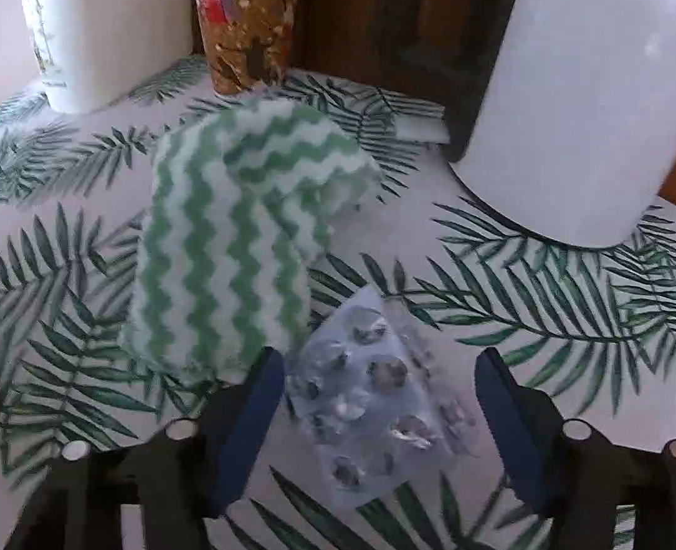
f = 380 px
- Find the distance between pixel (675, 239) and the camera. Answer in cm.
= 19.0
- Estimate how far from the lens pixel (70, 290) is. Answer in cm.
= 15.1
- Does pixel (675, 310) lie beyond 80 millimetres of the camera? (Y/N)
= Y
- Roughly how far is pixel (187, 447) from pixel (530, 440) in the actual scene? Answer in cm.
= 7.4
